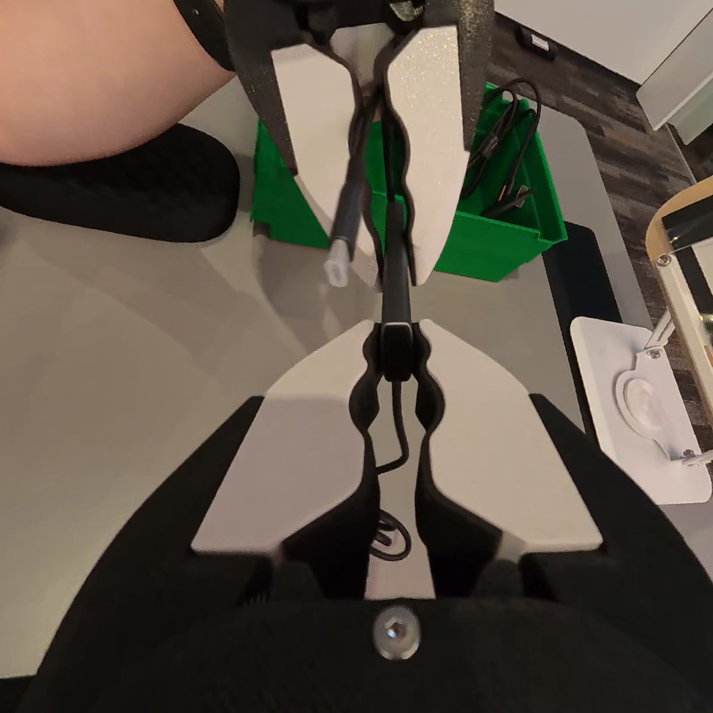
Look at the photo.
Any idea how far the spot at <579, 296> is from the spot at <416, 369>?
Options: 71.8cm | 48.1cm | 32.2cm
48.1cm

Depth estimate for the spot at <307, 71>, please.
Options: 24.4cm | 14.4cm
14.4cm

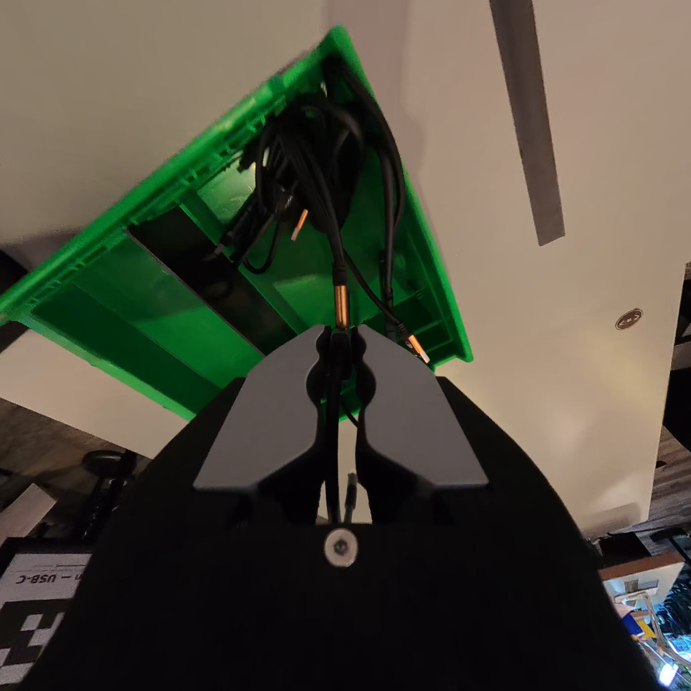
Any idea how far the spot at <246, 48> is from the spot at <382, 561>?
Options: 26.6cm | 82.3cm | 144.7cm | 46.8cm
26.6cm

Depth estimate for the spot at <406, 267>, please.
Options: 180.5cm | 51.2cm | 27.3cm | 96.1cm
27.3cm

